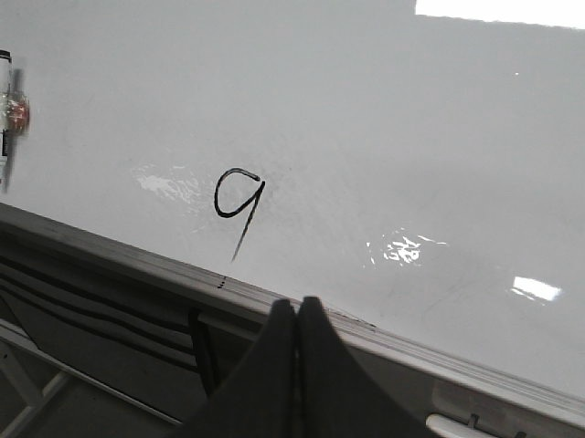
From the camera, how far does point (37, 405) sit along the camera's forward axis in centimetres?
113.4

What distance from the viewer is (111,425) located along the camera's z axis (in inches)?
45.55

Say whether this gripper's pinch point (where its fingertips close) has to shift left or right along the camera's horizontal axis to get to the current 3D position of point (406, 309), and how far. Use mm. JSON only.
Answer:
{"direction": "right", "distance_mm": 81}

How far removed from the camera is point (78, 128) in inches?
17.47

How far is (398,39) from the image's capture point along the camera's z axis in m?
0.338

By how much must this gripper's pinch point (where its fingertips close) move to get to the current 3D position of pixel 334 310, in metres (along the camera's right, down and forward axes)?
(0.029, 0.048, 0.234)

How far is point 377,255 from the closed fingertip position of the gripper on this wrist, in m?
0.232

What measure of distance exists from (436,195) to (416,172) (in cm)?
2.2

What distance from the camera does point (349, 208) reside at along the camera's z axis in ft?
1.146

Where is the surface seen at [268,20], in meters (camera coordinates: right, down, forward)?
(-0.023, -0.158, 0.376)

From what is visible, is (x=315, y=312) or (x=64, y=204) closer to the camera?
(x=315, y=312)

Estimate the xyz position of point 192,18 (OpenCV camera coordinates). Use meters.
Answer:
(-0.093, -0.170, 0.402)

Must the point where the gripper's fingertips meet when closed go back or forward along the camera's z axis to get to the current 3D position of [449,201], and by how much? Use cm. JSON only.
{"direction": "forward", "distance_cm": 20.6}

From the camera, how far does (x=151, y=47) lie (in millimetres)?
416

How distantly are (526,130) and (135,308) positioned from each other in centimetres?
45.9

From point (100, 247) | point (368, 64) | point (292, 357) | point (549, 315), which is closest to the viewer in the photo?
point (292, 357)

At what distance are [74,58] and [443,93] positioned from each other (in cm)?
35.4

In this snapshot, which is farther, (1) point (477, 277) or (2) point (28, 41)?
(2) point (28, 41)

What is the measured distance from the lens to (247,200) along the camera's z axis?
38.0cm

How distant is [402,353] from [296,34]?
0.263 metres

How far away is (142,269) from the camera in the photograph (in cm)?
40.9

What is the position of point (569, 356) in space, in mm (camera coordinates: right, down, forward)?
(178, 96, 295)

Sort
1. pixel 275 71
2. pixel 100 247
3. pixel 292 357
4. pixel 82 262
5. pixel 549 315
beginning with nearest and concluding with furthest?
pixel 292 357
pixel 549 315
pixel 275 71
pixel 100 247
pixel 82 262

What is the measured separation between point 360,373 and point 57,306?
2.166 ft

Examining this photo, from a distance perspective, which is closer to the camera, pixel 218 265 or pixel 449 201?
pixel 449 201

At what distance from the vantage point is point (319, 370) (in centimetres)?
7.9

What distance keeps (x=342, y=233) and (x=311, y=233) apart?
0.084 feet
